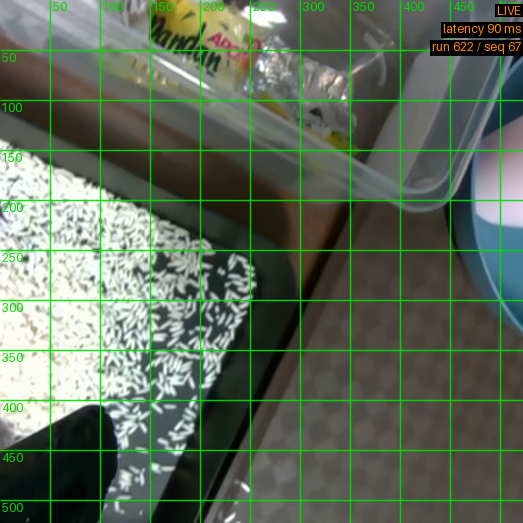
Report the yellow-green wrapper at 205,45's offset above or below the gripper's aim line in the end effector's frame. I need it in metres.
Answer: Up: 0.066 meters.
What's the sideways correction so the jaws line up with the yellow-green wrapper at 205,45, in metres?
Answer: Left: 0.063 meters.
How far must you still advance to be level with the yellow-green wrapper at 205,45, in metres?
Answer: 0.186 meters.
